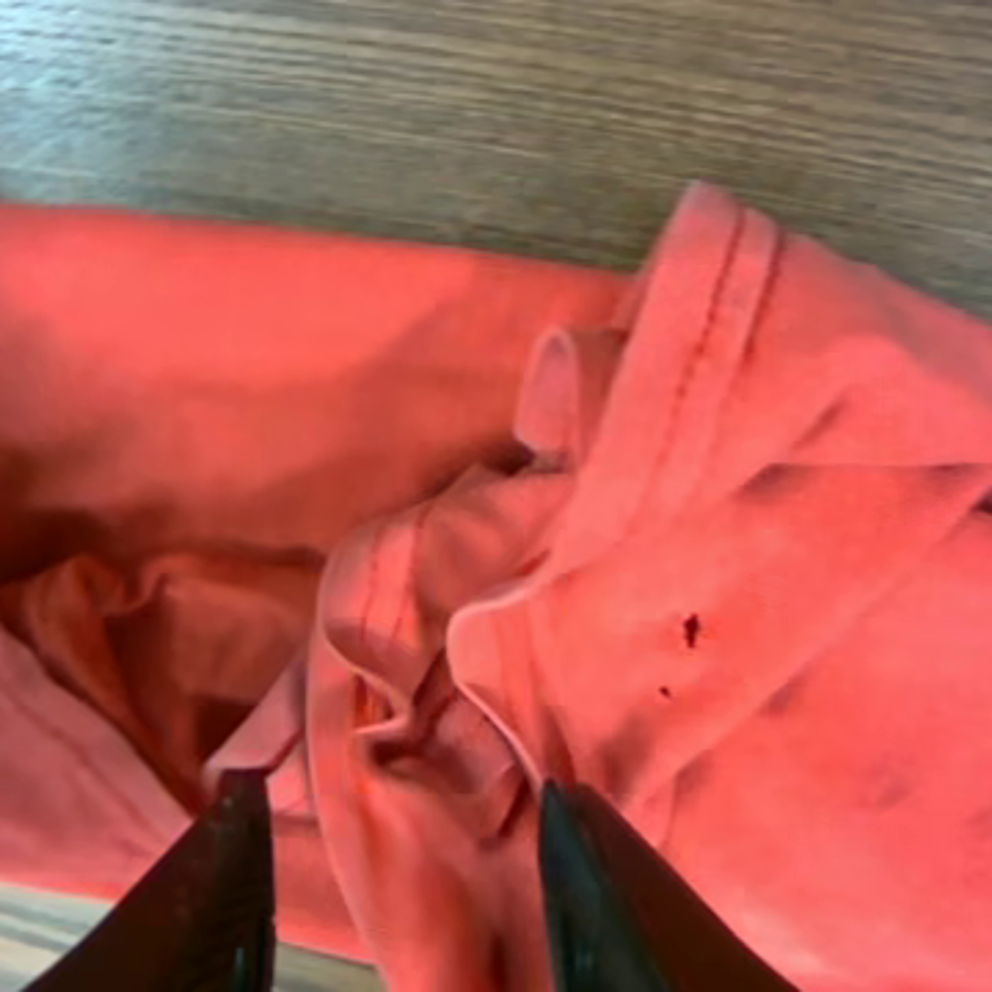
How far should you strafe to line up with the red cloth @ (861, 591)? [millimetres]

61 right

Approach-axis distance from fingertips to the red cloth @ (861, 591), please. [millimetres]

37

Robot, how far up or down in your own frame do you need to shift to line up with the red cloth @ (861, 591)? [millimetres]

6 up

